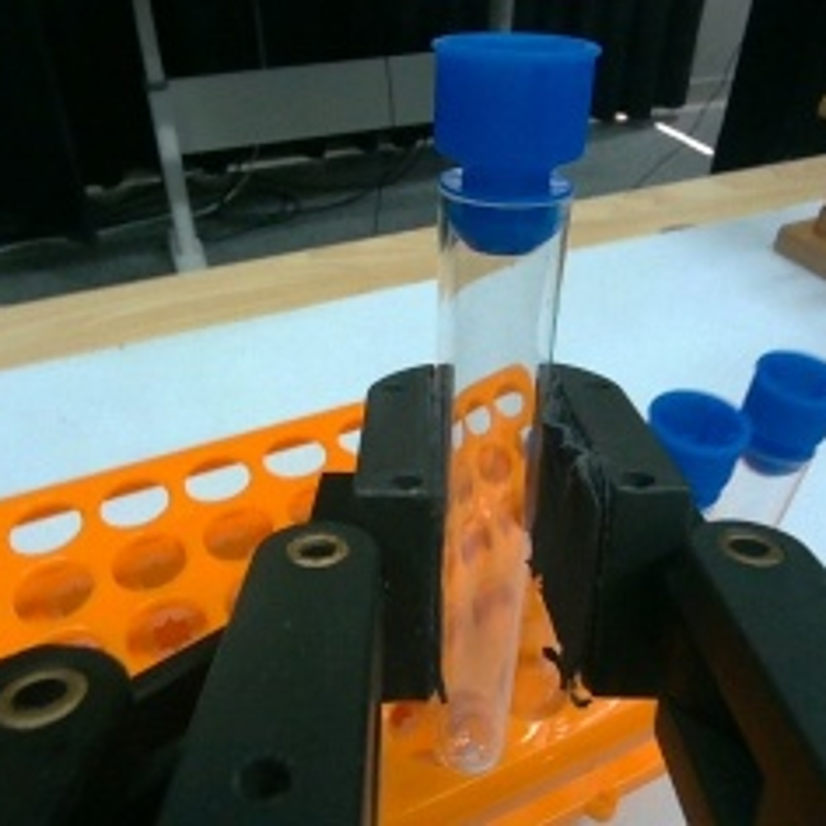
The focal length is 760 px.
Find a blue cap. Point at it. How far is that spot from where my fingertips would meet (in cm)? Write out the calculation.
Where the fingertips would meet: at (486, 451), depth: about 11.2 cm
Blue cap: at (701, 428), depth: about 12.4 cm
Ahead = object depth - fingertip depth = 12.4 - 11.2 = 1.2 cm
Right of the fingertips: about 3.6 cm
Down from the fingertips: about -0.3 cm
Distance = sqrt(ahead^2 + right^2 + down^2) = sqrt(1.2^2 + 3.6^2 + (-0.3)^2) = 3.8 cm
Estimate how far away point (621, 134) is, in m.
2.443
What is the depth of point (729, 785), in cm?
6.4
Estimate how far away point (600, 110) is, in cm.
245.2
